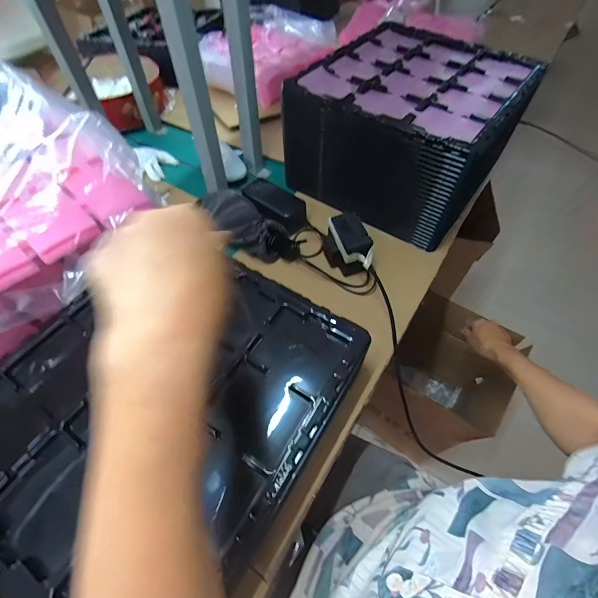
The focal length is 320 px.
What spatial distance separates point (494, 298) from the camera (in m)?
1.43

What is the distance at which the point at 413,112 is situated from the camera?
482 mm

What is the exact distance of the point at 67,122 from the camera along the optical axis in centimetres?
39.2

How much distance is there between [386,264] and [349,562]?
42.0 cm

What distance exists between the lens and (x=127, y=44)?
0.67 metres

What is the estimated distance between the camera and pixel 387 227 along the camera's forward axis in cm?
57.8

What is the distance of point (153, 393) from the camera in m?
0.15

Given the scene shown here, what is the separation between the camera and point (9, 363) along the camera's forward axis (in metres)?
0.36

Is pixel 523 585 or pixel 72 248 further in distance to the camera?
pixel 72 248

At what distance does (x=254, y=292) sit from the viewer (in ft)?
1.37

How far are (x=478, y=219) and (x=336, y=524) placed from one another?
3.035 feet

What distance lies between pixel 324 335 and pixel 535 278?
50.59 inches

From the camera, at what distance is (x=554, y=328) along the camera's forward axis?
1.35 meters

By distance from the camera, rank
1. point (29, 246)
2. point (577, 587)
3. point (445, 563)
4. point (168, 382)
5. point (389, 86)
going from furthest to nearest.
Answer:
point (389, 86), point (29, 246), point (445, 563), point (577, 587), point (168, 382)

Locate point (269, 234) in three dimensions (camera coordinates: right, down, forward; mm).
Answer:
(-49, -105, 522)

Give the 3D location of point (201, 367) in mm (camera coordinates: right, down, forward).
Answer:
(-48, 34, 158)

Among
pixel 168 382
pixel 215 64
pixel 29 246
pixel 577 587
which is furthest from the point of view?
pixel 215 64

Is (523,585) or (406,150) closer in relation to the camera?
(523,585)

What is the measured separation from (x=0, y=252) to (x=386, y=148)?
50.5cm

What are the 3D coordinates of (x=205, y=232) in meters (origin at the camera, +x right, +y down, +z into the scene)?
(-0.057, -0.040, 0.195)

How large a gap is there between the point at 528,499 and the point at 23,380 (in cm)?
50.4

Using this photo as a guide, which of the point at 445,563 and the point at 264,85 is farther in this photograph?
the point at 264,85

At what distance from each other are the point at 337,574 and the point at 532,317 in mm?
1442
